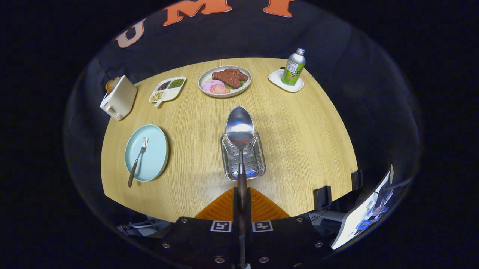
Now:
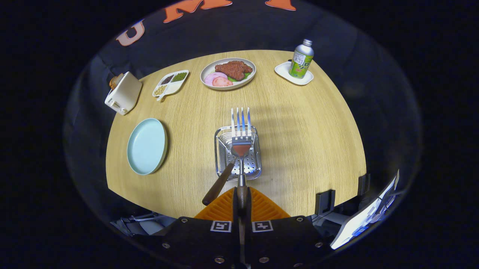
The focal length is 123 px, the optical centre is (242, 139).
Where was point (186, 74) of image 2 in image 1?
[183, 80]
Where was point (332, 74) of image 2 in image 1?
[321, 79]
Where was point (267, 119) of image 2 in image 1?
[264, 124]
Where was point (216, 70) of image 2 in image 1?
[213, 77]
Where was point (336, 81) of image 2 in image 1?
[325, 86]
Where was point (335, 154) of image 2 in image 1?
[327, 154]
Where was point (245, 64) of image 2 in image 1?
[241, 72]
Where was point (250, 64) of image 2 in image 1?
[246, 73]
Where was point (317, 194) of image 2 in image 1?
[314, 190]
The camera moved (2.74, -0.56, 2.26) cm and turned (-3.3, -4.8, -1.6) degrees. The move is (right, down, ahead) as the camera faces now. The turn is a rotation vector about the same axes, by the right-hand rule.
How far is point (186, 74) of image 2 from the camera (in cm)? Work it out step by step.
In image 1: (183, 80)
Lens distortion: too large to triangulate
Depth by eye ≈ 42.2 cm
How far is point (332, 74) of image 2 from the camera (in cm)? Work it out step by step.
In image 1: (321, 79)
Lens distortion: too large to triangulate
Depth by eye ≈ 53.9 cm
